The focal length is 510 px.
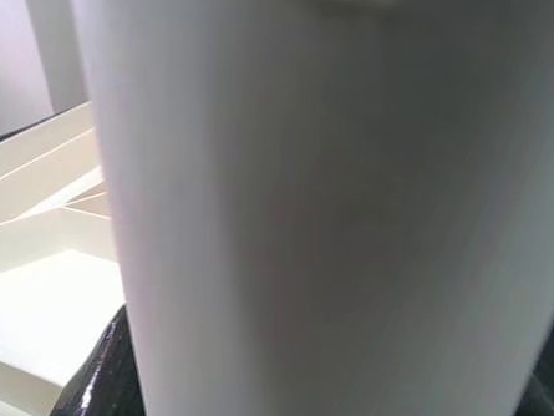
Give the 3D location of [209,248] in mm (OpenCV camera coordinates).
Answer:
(-7, 4, 54)

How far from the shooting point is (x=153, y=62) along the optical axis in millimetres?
49

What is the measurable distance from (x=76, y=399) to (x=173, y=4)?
0.047m

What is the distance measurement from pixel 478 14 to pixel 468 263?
0.024m

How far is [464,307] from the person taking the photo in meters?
0.055

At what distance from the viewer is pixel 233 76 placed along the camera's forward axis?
0.152 feet

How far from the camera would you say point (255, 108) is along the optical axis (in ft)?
0.153

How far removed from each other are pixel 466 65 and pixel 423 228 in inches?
0.61

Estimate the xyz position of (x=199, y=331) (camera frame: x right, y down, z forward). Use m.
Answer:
(-0.009, 0.014, 0.057)

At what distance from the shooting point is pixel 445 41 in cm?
4.4

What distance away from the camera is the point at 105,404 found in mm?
59

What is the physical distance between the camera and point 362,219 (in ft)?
0.164

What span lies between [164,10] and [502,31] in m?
0.029

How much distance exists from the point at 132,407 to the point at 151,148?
0.032 metres

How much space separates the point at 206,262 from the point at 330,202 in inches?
0.60

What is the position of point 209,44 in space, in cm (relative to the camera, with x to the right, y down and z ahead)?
(-0.6, -1.5, 4.6)

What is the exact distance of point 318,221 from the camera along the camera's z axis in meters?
0.050

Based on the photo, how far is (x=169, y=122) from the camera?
50 mm
